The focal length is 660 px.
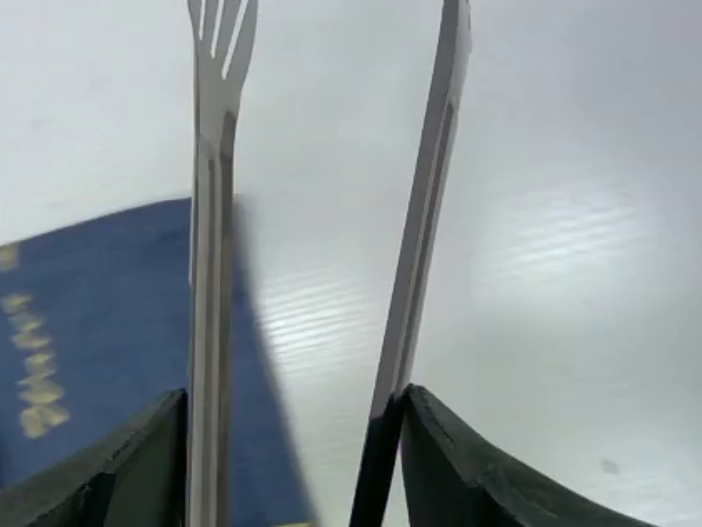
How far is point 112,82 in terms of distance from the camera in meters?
0.376

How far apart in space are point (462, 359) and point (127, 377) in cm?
18.2

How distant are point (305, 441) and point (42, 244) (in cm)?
18.9

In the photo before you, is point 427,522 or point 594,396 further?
point 594,396

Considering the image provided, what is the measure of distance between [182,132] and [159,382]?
13.7 centimetres

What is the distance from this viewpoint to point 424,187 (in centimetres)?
33.1

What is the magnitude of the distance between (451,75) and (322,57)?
0.068 meters

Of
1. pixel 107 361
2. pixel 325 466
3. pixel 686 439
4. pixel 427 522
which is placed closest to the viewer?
pixel 427 522

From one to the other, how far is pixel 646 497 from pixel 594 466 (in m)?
0.026

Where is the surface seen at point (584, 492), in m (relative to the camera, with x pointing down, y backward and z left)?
(0.108, -0.306, -0.109)

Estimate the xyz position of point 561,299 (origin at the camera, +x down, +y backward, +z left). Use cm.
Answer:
(1.7, -31.5, -9.9)

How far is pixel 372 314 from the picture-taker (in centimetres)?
33.4

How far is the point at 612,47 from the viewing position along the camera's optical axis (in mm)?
319

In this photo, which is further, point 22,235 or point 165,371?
point 22,235

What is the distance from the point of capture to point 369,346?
33.2 cm

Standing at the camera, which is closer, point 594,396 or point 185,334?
point 594,396

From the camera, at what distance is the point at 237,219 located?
1.158 feet

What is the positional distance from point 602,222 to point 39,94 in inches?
12.58

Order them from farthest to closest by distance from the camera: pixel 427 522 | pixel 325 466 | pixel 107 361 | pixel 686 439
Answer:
pixel 107 361, pixel 325 466, pixel 686 439, pixel 427 522

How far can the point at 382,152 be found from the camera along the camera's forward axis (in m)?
0.339

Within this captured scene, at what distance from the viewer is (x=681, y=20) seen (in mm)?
314

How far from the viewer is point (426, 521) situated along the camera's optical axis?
0.354 feet

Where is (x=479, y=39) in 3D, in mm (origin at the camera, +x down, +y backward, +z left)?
(-108, -332, -62)
